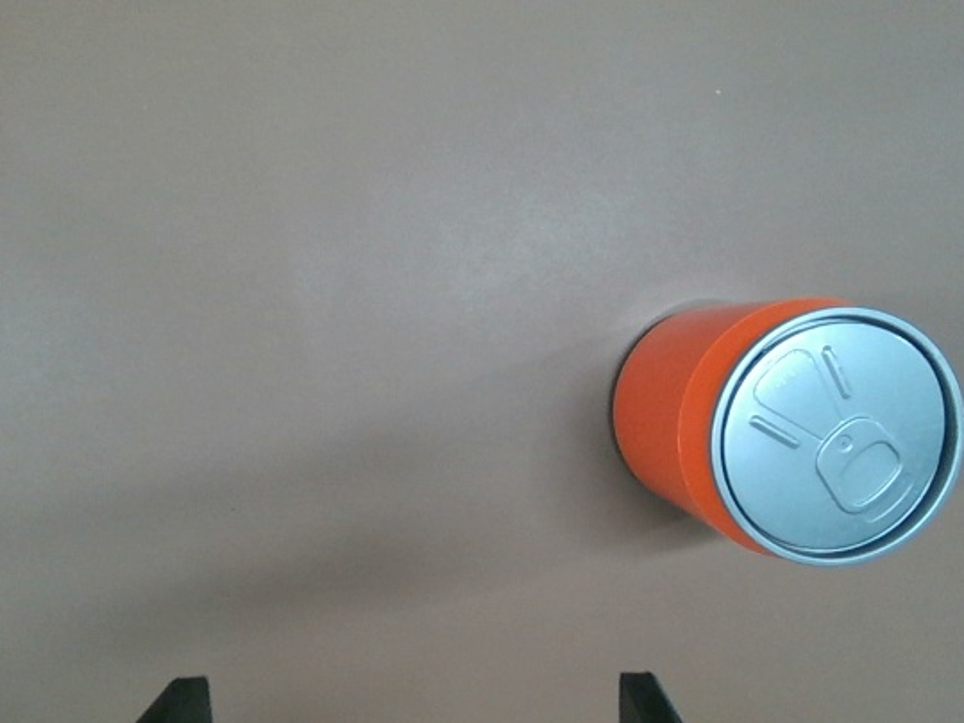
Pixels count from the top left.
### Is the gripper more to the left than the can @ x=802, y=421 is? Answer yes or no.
Yes

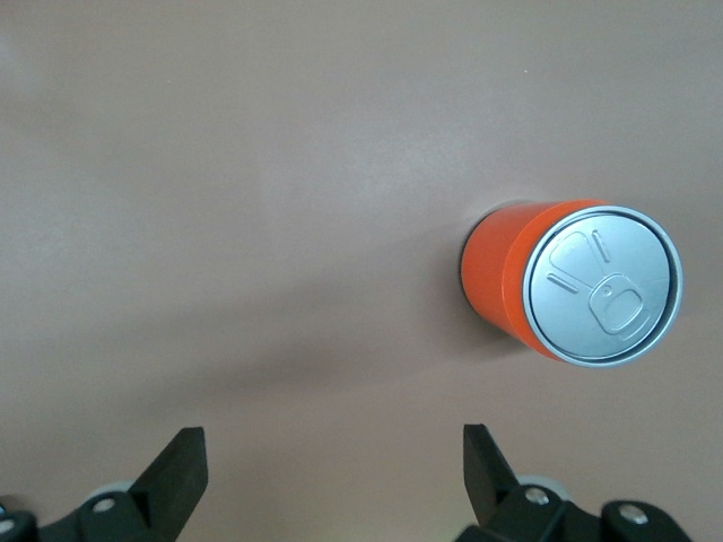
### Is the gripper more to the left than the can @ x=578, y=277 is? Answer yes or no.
Yes

